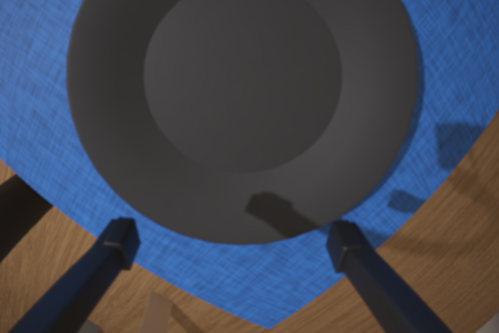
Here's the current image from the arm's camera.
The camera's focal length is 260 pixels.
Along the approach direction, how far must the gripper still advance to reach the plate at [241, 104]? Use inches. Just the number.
2.6

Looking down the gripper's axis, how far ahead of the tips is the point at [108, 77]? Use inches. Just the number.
2.4

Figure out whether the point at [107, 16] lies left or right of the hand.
left

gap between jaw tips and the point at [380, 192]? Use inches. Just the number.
5.0

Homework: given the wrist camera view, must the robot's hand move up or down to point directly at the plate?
up

